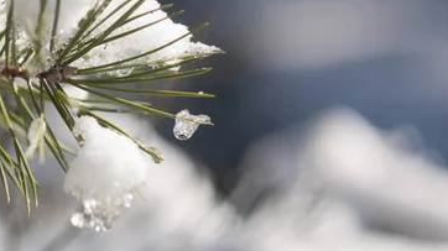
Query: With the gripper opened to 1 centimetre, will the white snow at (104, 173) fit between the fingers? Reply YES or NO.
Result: NO.
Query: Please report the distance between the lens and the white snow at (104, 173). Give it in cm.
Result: 32.5
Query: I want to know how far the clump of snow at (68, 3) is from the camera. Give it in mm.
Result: 339
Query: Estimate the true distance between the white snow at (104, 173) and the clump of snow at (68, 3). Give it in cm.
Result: 5.9
